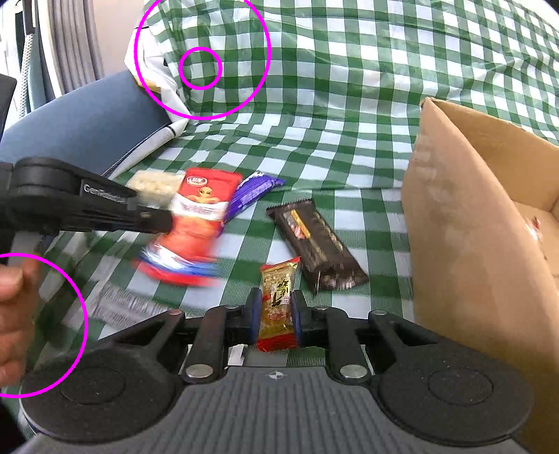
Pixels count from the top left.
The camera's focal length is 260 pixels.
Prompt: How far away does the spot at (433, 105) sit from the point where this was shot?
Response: 19.2 centimeters

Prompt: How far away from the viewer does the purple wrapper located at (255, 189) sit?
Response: 29.4 centimeters

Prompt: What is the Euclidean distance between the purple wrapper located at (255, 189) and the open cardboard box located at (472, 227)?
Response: 22.7 centimeters

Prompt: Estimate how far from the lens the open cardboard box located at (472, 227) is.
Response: 11.6 centimeters

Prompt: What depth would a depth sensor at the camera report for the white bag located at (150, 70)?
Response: 36.9 centimeters

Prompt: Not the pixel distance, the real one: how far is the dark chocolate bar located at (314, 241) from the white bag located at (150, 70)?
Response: 42.6 centimeters

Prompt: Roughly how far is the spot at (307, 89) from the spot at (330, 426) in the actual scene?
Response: 51.1 centimeters

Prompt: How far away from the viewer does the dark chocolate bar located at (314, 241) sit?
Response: 23.9 centimeters

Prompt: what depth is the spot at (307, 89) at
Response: 44.1 centimeters

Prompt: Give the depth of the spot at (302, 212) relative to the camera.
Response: 27.2 centimeters

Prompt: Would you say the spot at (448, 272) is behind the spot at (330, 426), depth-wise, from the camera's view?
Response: Yes

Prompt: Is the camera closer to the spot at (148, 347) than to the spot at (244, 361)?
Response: Yes

